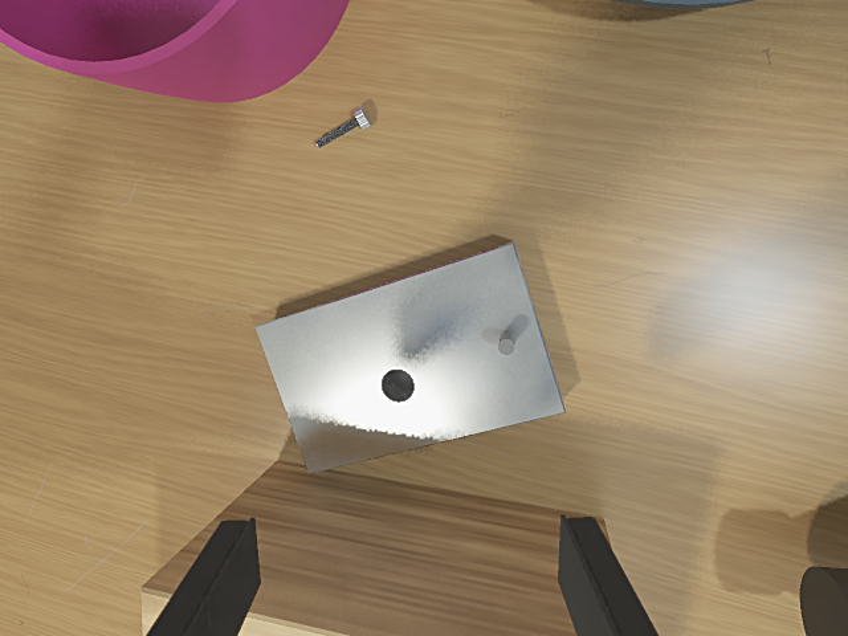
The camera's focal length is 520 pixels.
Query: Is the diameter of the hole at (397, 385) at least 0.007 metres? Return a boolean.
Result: True
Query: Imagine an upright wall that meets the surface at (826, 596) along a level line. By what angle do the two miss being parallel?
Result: 0°.
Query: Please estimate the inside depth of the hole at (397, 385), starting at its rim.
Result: 0.013 metres.
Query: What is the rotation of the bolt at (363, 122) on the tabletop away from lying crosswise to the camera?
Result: 26°.
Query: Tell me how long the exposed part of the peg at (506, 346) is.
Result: 0.011 metres.
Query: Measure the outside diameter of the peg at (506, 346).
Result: 0.005 metres.
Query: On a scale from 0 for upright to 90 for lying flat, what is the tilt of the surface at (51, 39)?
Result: 4°.
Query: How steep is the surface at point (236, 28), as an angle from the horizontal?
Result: 88°.
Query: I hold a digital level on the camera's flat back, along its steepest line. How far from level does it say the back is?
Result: 15°.
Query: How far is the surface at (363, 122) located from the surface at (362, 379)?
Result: 0.086 metres.
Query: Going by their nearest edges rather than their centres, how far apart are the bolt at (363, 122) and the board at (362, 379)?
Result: 0.051 metres.
